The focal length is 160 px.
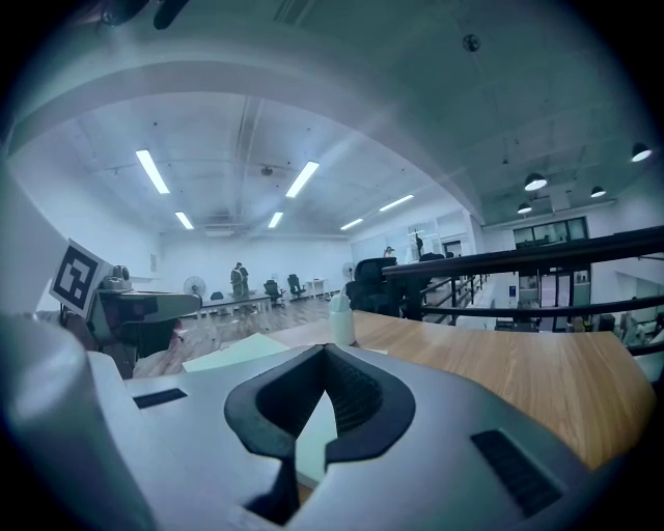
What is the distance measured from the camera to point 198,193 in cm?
289.8

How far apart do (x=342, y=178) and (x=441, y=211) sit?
3.183 metres

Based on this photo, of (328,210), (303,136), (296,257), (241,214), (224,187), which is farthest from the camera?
(296,257)

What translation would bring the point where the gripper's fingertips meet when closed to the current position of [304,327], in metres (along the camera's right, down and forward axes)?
(-0.119, 0.258, 0.673)

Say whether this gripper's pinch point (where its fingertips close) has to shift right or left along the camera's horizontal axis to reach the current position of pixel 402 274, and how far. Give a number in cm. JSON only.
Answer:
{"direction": "right", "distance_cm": 40.4}

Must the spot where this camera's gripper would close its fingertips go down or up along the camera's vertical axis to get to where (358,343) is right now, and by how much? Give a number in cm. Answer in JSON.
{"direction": "down", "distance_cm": 22.4}

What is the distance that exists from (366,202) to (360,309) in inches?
188.59

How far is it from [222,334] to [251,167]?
3486 millimetres

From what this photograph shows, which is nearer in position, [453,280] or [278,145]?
[453,280]

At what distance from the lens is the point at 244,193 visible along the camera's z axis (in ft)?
11.403

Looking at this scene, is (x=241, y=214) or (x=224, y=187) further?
(x=241, y=214)

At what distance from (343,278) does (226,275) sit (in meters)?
4.267

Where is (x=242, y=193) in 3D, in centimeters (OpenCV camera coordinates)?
(-217.8, -186.4, 345.4)

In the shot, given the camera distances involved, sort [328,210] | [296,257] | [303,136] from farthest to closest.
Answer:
[296,257] > [328,210] > [303,136]

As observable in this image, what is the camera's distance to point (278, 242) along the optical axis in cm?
557.1

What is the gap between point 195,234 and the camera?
410.4 centimetres

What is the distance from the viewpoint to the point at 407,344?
457 millimetres

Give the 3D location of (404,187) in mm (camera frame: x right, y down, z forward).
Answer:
(2354, -2506, 4323)

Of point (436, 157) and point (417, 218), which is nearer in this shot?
point (436, 157)

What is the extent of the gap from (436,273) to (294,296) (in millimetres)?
5290

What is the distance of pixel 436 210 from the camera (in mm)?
4211

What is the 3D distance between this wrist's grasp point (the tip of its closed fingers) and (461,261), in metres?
0.715

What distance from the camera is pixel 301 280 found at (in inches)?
226.58

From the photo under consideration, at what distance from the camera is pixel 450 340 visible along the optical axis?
0.410 metres

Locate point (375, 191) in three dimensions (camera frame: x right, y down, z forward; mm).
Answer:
(1418, -2330, 4433)

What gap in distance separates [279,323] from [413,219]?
5126 millimetres

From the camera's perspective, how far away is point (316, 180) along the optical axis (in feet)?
12.025
